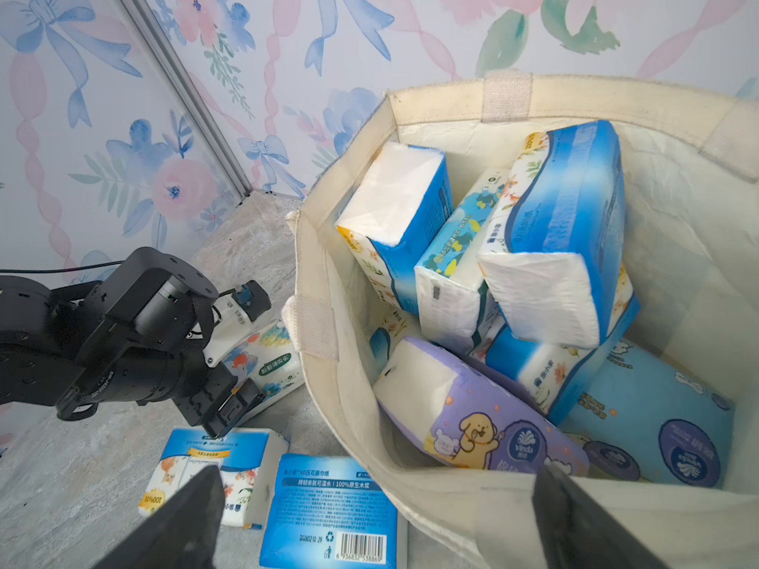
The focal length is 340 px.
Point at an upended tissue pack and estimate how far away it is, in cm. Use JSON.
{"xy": [549, 257], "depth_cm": 19.9}
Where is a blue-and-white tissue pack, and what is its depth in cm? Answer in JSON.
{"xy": [455, 301], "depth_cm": 26.7}
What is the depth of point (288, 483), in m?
0.351
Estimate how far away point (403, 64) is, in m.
0.470
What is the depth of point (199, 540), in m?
0.081
